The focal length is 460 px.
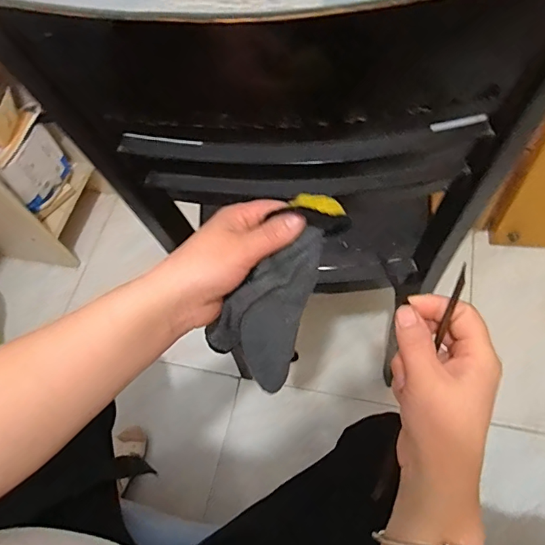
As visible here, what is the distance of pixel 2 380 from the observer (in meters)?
0.29

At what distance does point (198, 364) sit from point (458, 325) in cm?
86.8

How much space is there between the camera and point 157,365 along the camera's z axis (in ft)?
3.64

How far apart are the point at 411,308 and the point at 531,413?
0.84m

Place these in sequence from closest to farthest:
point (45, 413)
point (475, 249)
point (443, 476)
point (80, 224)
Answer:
point (443, 476), point (45, 413), point (475, 249), point (80, 224)

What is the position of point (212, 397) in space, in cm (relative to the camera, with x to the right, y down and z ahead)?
(-13.8, 28.9, 105.4)

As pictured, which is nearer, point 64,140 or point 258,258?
point 258,258

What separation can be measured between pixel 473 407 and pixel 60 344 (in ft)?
0.87

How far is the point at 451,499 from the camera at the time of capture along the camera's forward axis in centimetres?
25.6

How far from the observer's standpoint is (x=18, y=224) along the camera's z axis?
1.15 meters

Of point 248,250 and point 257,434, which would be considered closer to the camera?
point 248,250

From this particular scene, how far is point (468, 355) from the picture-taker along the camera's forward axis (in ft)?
0.94

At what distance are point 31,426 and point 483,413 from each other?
0.939ft

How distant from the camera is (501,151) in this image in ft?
1.31

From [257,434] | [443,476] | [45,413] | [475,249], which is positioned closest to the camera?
[443,476]

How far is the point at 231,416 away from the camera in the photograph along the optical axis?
3.323ft

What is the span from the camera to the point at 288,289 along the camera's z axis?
0.35 metres

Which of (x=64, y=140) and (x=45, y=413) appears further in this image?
(x=64, y=140)

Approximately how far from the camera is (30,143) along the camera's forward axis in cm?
105.0

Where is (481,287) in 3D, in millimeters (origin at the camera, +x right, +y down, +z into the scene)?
(492, 37, 1070)

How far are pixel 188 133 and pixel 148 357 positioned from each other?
0.602 ft

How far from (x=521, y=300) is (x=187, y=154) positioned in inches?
37.57

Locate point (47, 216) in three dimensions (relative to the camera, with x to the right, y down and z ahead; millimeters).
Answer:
(-565, -137, 1167)
